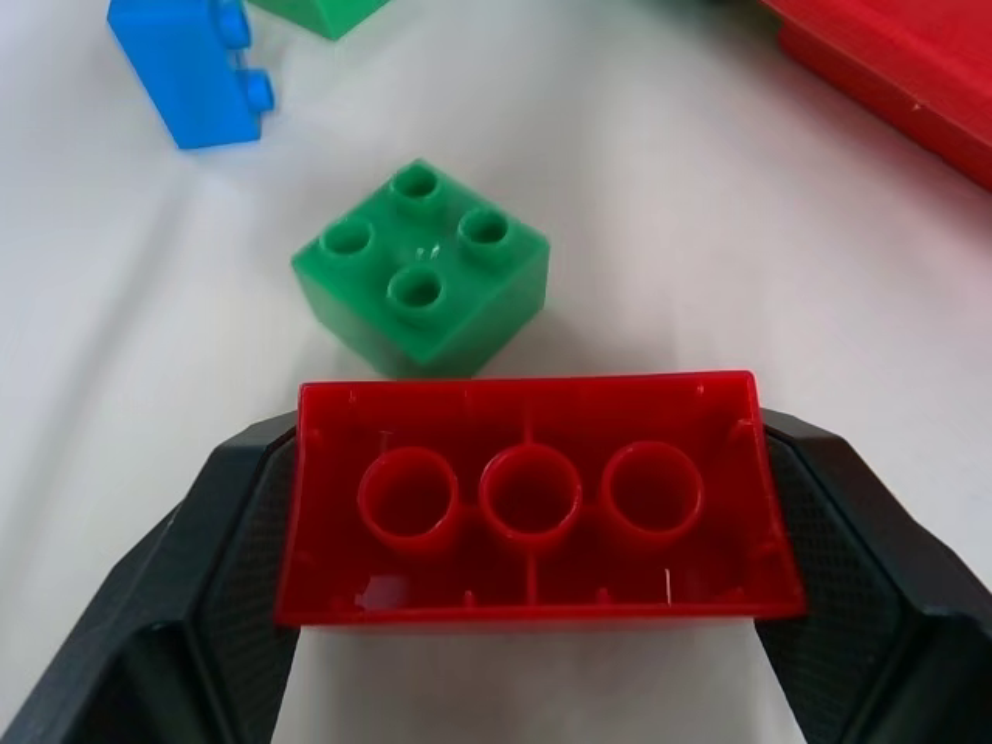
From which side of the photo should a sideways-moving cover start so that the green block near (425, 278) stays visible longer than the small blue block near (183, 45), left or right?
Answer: left
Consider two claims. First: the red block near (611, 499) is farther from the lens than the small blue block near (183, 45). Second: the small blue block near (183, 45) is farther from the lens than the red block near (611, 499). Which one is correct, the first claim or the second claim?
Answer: the second claim
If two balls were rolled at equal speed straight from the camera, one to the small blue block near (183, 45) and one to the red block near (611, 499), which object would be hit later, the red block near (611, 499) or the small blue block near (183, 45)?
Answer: the small blue block
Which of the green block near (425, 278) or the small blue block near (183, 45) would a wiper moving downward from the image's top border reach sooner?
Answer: the small blue block
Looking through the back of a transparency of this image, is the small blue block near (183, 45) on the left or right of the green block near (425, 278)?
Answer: right
